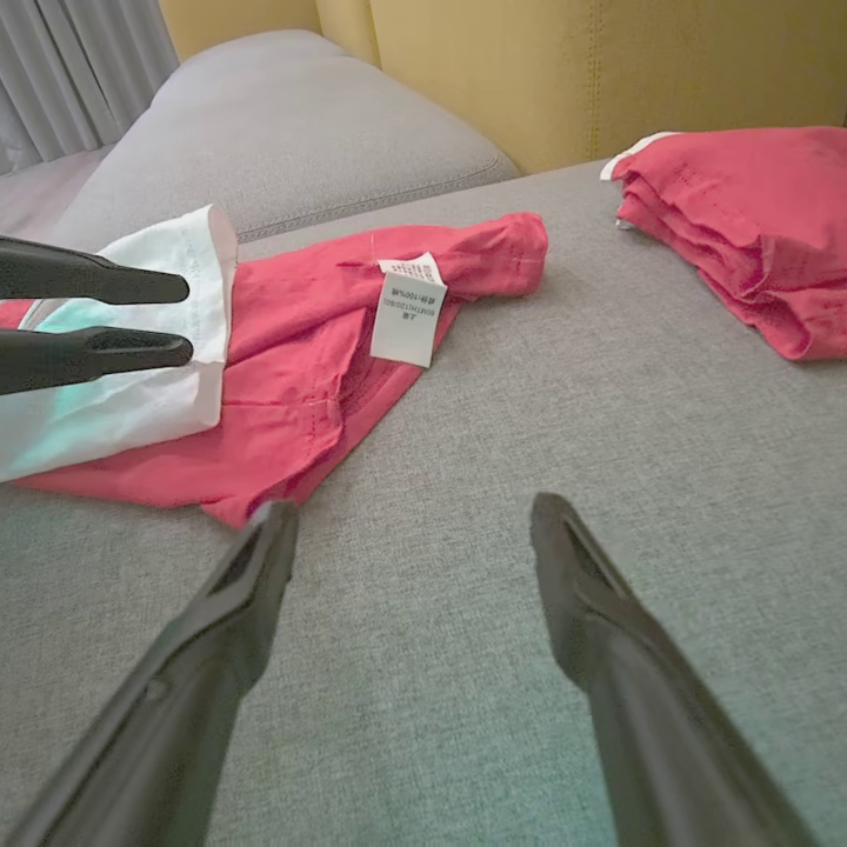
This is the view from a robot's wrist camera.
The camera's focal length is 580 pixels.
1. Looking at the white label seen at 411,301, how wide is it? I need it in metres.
0.024 metres
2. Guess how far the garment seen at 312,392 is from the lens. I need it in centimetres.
20.9 centimetres
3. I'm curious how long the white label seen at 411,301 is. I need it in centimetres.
4.4 centimetres
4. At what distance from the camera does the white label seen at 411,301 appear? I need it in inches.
9.1 inches
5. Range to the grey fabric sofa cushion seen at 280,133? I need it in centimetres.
70.5 centimetres
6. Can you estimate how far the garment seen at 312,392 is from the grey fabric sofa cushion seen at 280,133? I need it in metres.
0.640 metres
